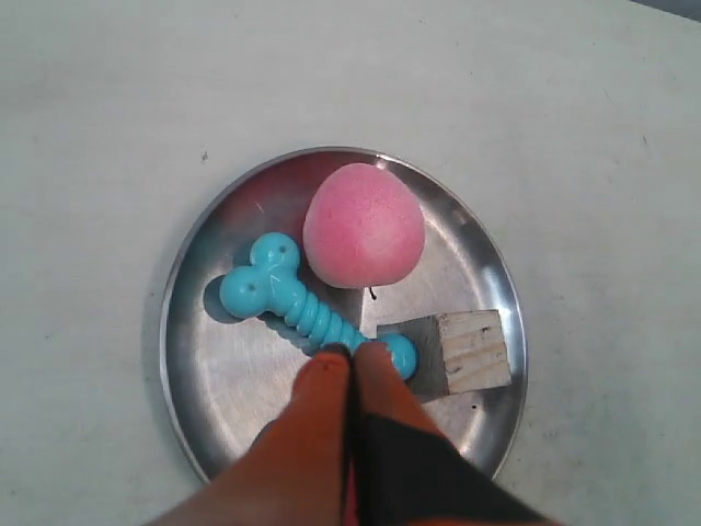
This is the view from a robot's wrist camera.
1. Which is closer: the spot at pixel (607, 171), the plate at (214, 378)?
the plate at (214, 378)
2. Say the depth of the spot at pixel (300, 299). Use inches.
roughly 12.5in
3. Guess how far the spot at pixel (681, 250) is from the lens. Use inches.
roughly 21.1in
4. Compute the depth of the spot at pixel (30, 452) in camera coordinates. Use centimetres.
roughly 26.7cm
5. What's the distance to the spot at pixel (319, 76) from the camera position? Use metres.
roughly 0.408m
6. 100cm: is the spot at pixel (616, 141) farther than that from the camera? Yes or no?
no
